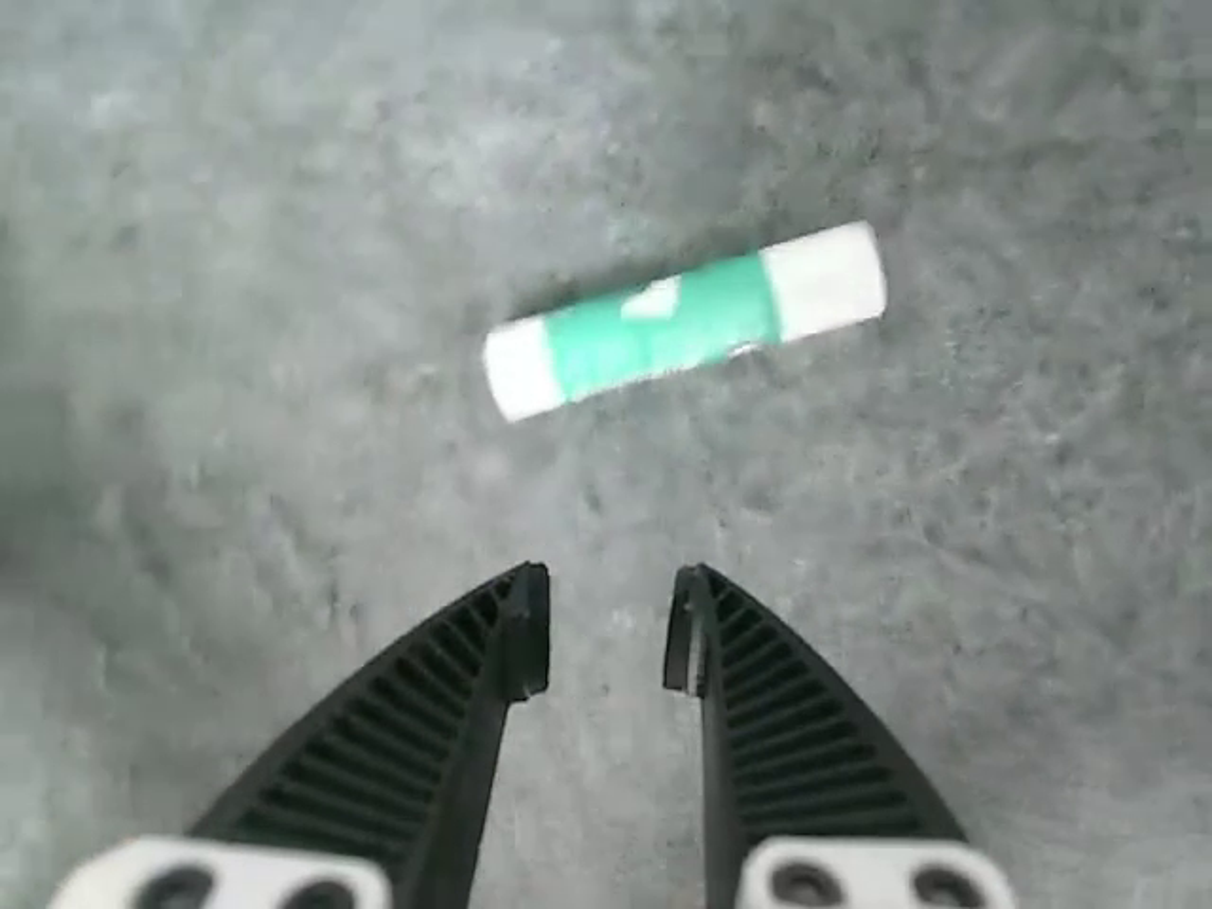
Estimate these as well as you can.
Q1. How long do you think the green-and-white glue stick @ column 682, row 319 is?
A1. 84 millimeters

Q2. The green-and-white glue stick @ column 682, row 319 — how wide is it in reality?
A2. 19 millimeters

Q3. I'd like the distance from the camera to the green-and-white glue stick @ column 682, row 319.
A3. 174 millimeters

